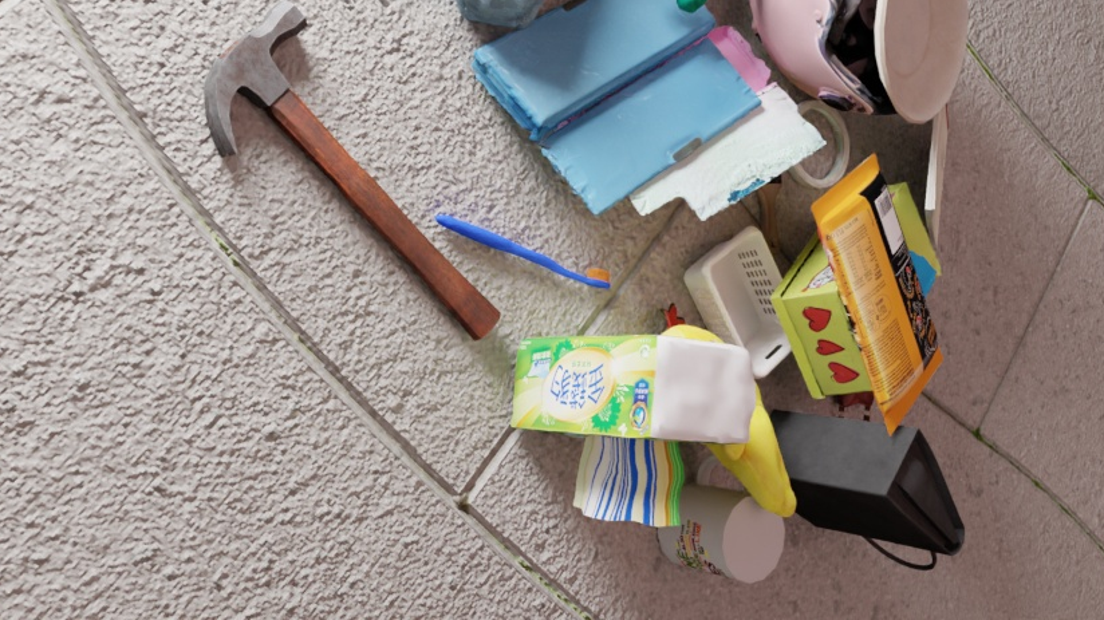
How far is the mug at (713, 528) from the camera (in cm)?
110.8
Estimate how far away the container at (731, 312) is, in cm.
117.3
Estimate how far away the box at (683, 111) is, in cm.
111.8
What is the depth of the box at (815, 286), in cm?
122.6
